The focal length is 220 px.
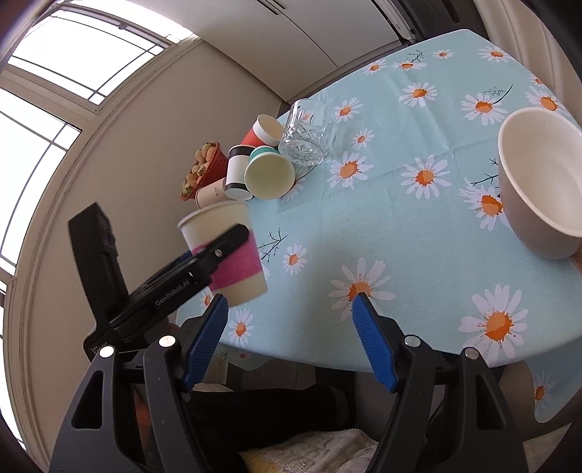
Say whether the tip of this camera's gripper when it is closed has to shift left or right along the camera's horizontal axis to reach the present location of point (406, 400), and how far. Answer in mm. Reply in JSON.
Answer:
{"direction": "right", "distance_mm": 32}

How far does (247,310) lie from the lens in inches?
12.14

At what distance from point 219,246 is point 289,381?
0.733 m

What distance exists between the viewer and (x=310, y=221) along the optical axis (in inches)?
11.24

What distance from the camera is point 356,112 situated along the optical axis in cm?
30.0

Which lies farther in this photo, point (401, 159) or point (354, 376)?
point (354, 376)

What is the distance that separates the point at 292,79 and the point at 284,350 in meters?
1.706

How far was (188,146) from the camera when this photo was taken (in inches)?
35.50

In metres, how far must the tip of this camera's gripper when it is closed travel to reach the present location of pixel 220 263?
0.073

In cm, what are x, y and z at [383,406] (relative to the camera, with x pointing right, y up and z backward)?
(25.1, -43.7, -43.1)

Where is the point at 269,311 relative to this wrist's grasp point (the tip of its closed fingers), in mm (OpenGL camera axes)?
(-26, -53, -147)

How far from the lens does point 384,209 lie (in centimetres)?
21.4

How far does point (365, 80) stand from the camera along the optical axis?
0.314 meters

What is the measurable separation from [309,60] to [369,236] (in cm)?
155.9

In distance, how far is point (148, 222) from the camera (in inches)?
28.50

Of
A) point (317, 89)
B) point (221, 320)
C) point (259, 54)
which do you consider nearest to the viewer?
point (221, 320)

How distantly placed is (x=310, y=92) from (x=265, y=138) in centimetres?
140.6

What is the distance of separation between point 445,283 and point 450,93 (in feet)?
0.805

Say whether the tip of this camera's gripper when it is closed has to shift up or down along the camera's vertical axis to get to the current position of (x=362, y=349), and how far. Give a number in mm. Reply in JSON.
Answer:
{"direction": "down", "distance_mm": 59}

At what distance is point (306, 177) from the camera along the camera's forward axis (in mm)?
326

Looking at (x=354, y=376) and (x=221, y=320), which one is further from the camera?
(x=354, y=376)

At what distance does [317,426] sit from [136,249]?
2.602ft

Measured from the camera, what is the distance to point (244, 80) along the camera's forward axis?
1.261 metres

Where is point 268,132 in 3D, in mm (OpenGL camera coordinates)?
(-37, 206, -385)

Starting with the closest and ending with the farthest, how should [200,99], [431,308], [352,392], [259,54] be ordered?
[431,308], [352,392], [200,99], [259,54]

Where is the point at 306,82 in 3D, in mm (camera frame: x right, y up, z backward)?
(130, 1173, -1339)

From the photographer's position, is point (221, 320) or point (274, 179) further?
point (274, 179)
